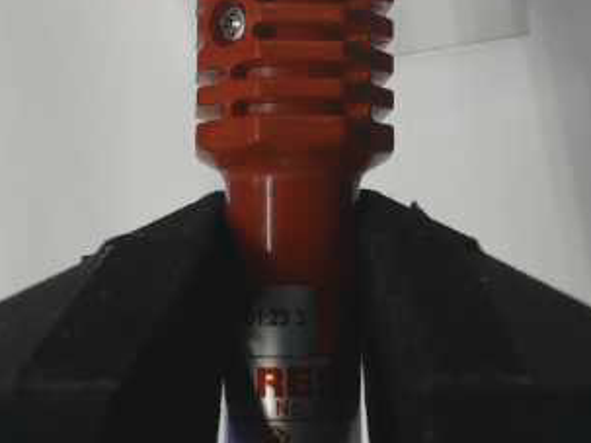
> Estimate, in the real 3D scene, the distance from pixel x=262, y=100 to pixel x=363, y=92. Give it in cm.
1.3 centimeters.
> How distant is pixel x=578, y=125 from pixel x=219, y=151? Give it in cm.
10.8 centimeters.
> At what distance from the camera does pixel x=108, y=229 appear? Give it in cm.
23.9 centimeters.
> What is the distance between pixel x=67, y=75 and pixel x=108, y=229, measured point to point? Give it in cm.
3.0 centimeters.
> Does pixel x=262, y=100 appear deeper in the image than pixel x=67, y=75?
No.
